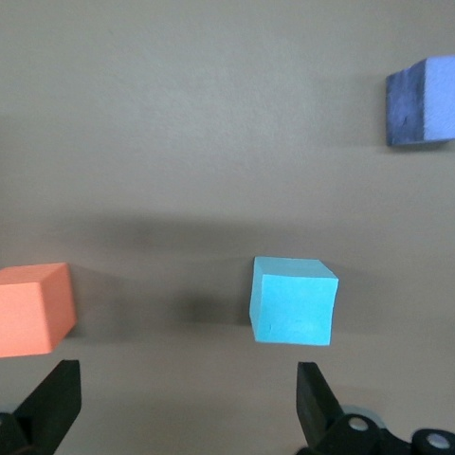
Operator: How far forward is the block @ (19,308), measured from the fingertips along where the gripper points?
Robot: 0.127 m from the fingertips.
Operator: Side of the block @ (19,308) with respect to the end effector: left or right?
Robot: It's left for the block @ (19,308).
